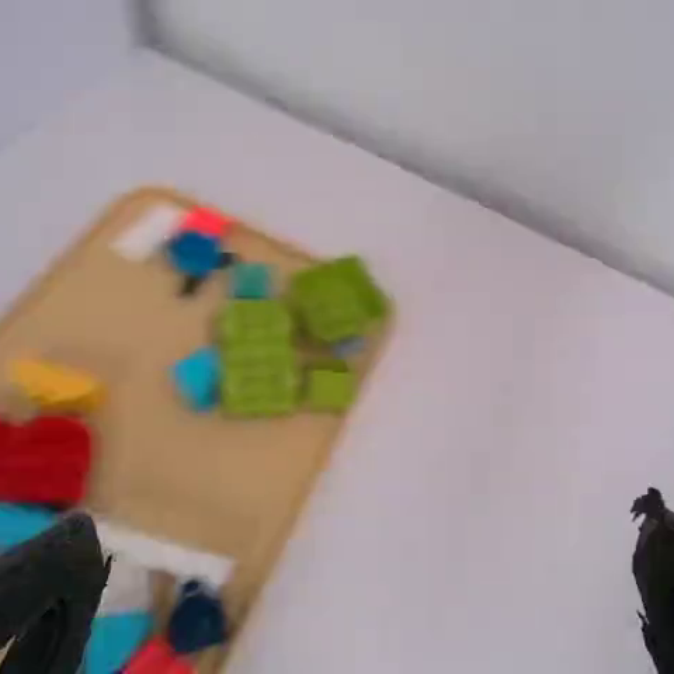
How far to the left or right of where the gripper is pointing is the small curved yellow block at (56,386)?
About 208 mm to the left.
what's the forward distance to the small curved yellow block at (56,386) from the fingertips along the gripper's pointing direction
It's 243 mm.
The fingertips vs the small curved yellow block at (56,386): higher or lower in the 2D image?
The fingertips are lower in the 2D image.
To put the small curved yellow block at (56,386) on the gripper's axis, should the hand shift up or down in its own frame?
The gripper should go down.
